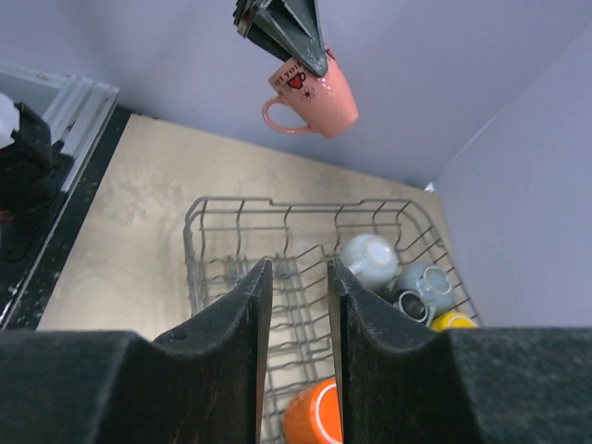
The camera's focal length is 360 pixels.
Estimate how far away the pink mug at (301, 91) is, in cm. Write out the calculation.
Actual size ≈ 8.0 cm
Edge pixels: (288, 60), (319, 133)
Apparent size = √((319 − 288)² + (133 − 60)²) = 79 px
Depth = focal length × actual size ÷ apparent size = 360 × 8.0 ÷ 79 = 36.5 cm
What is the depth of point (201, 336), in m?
0.074
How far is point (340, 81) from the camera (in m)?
0.370
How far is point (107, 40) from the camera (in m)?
0.625
